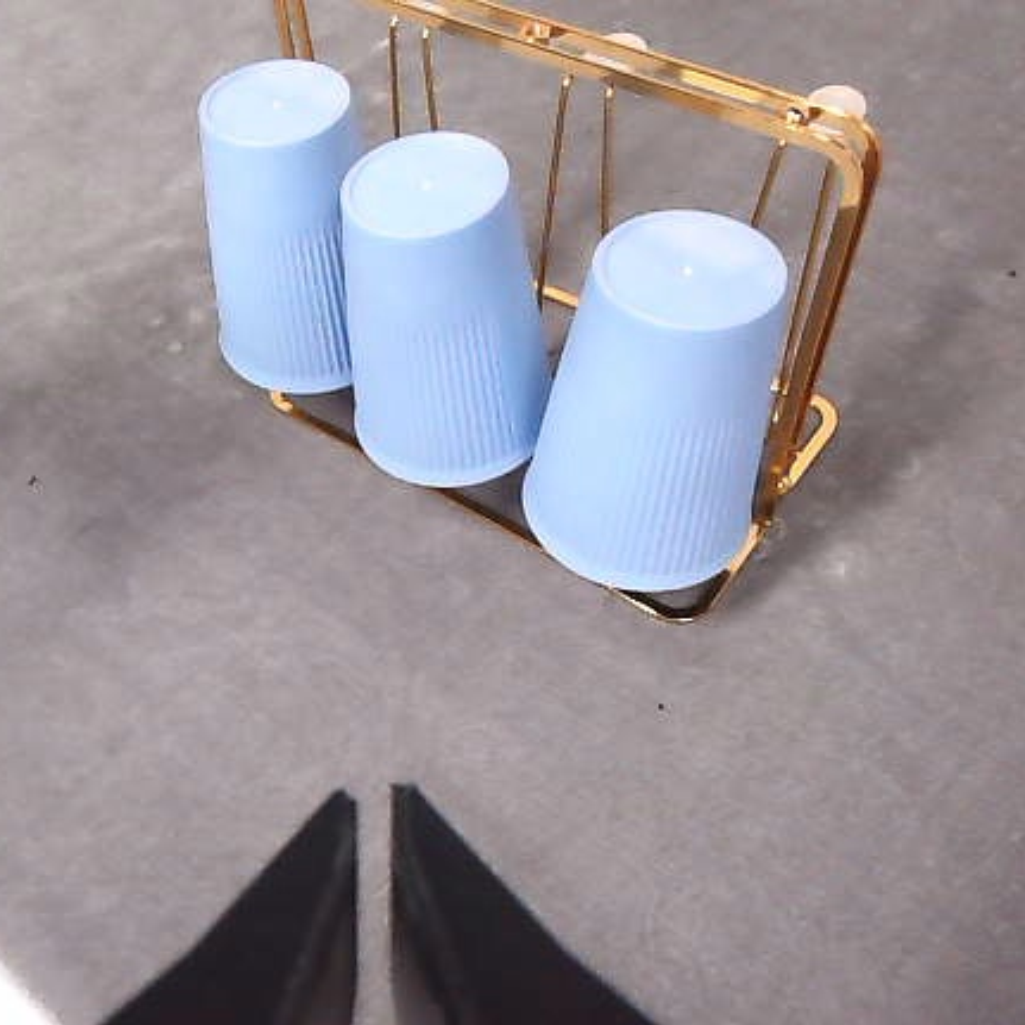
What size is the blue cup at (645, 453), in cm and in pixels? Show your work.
Real size ≈ 12.4 cm
Endpoints: (623, 585), (687, 210)
Size in the image = √((687 − 623)² + (585 − 210)²) = 380 px
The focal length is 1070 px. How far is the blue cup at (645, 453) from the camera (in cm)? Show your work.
Depth = focal length × real size ÷ size in the image = 1070 × 12.4 ÷ 380 = 34.9 cm
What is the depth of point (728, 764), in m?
0.380
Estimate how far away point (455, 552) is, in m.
0.448
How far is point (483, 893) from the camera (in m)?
0.095
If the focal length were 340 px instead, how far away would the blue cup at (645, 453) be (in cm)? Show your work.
Depth = focal length × real size ÷ size in the image = 340 × 12.4 ÷ 380 = 11.1 cm
